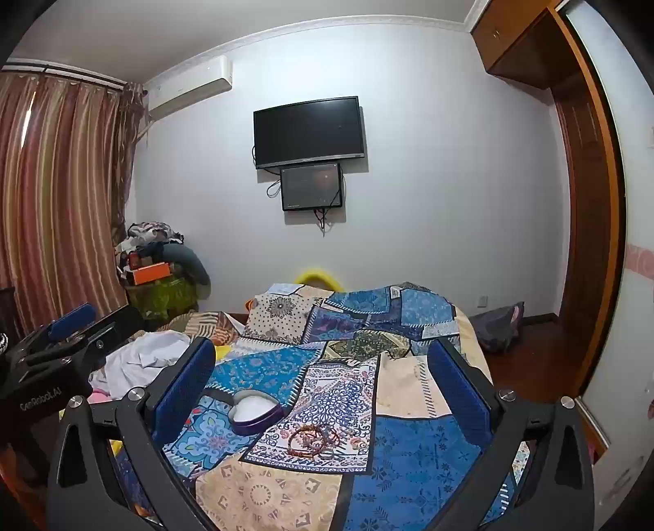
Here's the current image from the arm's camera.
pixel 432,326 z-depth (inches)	30.6
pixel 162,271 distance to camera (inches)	60.0
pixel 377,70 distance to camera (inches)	52.9
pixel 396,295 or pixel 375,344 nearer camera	pixel 375,344
